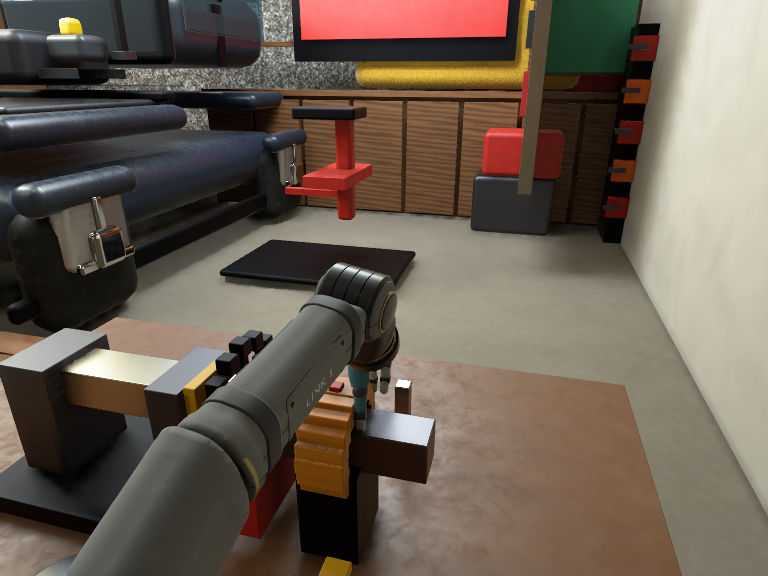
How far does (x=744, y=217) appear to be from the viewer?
2187mm

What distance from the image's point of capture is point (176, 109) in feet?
12.62

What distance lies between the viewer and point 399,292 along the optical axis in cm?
361.6

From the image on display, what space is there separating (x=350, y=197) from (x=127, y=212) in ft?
4.95

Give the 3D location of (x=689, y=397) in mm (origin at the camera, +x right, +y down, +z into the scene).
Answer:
(1437, 515, 2429)

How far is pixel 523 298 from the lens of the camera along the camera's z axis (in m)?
3.52

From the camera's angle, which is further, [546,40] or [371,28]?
[371,28]

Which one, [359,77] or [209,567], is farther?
[359,77]

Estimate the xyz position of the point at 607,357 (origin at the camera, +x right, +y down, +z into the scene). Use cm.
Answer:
(120.2, 37.4, 277.7)

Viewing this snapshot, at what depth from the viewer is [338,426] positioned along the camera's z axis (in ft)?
1.95

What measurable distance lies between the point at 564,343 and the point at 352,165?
1910mm

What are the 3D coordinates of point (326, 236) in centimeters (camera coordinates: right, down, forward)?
(-54.6, -48.9, 490.0)

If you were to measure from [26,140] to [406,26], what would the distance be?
345.9 centimetres

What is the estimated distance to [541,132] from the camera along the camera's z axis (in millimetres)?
4610

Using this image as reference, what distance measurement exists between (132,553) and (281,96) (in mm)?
5796

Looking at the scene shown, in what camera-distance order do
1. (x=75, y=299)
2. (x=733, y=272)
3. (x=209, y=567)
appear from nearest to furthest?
(x=209, y=567), (x=733, y=272), (x=75, y=299)

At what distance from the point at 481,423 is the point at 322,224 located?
4.53m

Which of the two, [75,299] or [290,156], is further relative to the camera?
[290,156]

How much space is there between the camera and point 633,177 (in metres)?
4.43

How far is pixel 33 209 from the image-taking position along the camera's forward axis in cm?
252.5

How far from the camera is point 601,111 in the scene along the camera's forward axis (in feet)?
15.70

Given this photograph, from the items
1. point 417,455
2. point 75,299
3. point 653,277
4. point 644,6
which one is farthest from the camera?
point 644,6

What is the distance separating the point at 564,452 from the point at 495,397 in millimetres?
182
